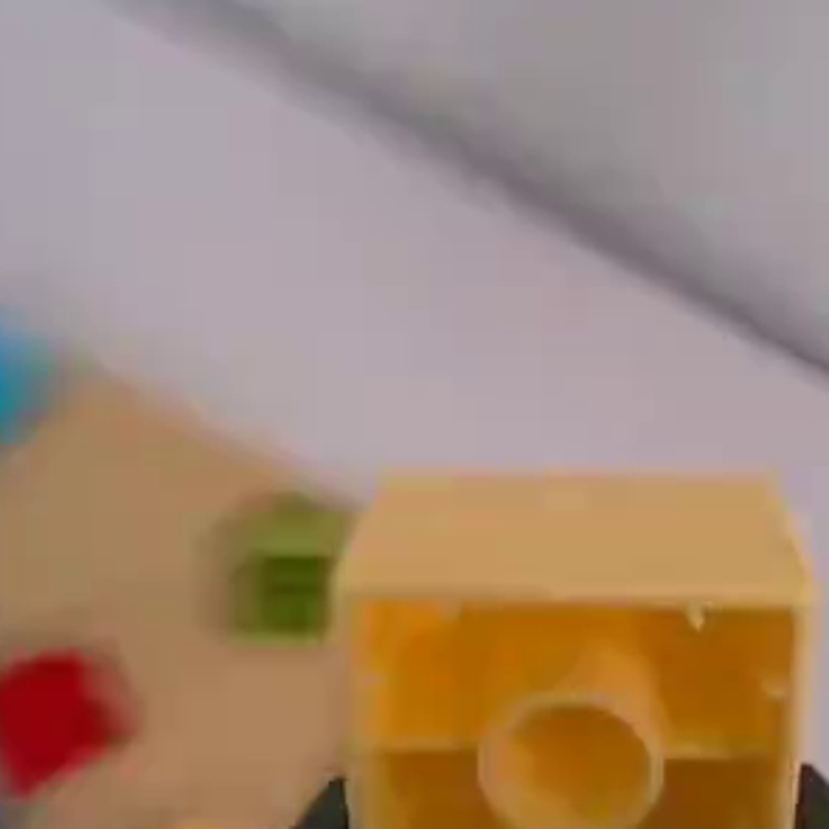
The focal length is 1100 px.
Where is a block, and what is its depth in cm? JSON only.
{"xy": [577, 647], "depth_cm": 7.1}
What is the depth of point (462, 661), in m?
0.071
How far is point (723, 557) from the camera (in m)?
0.075
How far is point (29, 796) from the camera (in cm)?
31.7
